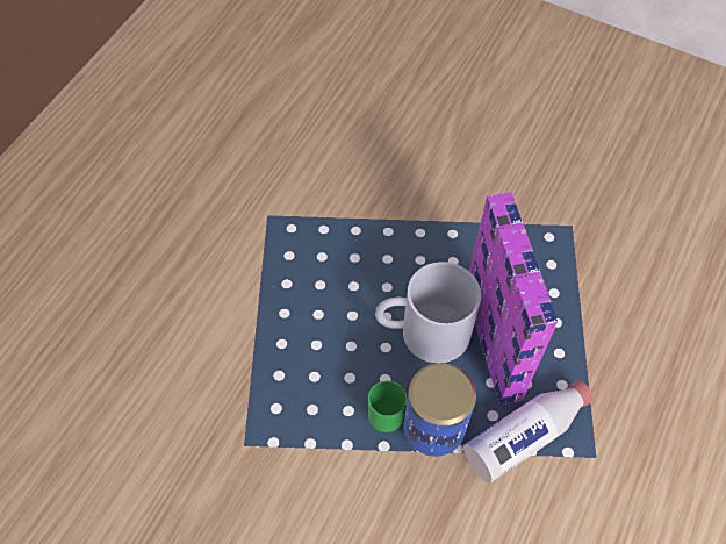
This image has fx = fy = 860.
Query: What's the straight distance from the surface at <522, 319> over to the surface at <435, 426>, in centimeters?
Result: 15.0 cm
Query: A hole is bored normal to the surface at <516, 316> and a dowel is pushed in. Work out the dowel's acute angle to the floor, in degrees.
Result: 0°
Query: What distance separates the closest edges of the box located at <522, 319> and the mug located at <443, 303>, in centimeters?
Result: 0.8 cm
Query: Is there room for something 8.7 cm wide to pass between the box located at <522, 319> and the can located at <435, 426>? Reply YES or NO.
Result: NO
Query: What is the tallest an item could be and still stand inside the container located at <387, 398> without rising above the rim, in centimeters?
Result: 4.8 cm
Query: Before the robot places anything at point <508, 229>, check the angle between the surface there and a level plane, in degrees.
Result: 0°
